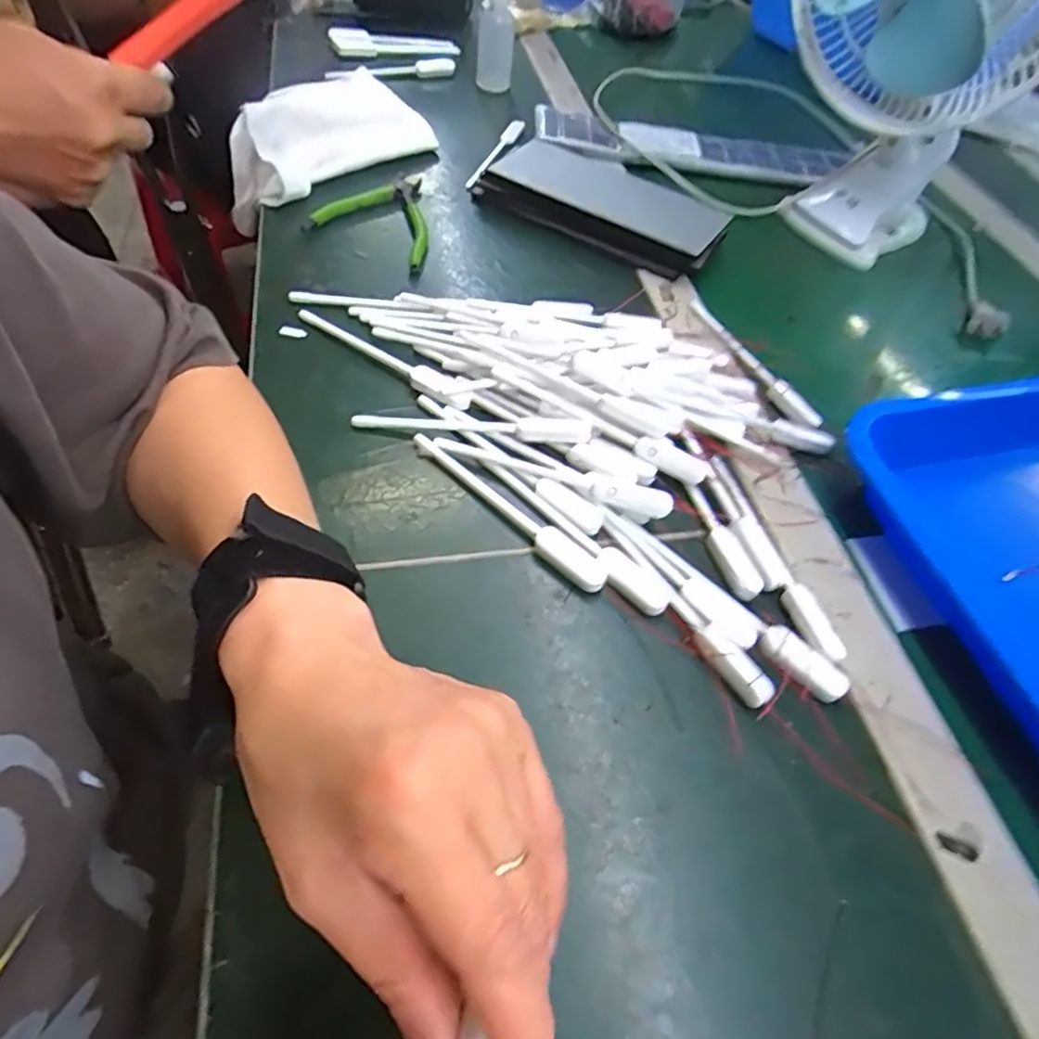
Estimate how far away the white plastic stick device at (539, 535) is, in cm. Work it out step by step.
Opposite edges: (415, 446), (606, 584)
Real span ≈ 13.5 cm
Apparent span = sqrt((606 - 415)^2 + (584 - 446)^2) = 236 px
Focal length ≈ 650 px
Depth = focal length * real span / apparent span = 650 * 13.5 / 236 = 37.2 cm
